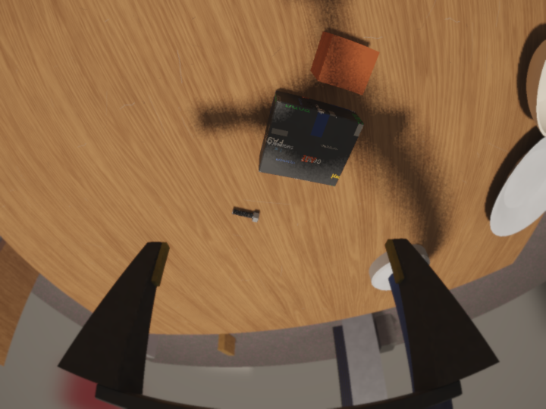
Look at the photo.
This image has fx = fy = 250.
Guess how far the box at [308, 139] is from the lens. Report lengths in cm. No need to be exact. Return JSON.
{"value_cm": 17}
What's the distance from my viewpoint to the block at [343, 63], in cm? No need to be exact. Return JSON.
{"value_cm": 13}
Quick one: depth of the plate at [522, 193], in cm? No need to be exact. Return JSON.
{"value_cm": 23}
